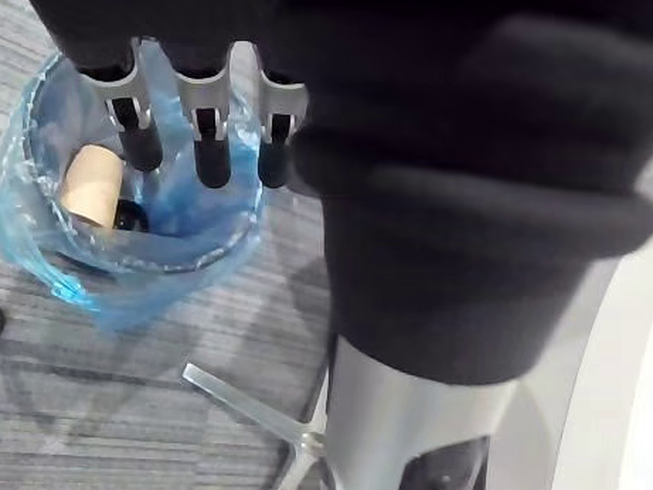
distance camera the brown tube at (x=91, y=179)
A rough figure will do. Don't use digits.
Fifty-one centimetres.
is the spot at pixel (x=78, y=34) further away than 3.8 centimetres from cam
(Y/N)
Y.
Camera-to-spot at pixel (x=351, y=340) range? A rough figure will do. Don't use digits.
Six centimetres.
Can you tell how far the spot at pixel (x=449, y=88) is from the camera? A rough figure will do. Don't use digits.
Five centimetres.
